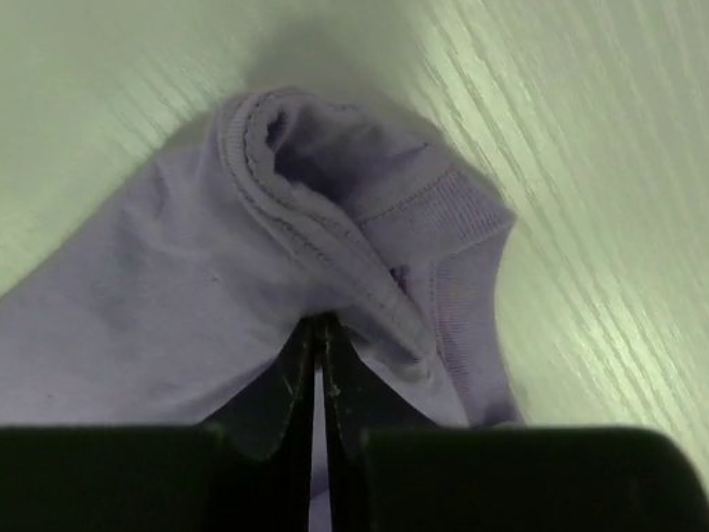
Measured from the camera, the ribbed collar at (x=298, y=198) is 12.1 cm away.
Along the camera's viewing axis, the surface at (x=374, y=360) is 14.4 cm out.
Seen from the camera, the surface at (x=303, y=215) lies at a depth of 12.2 cm.
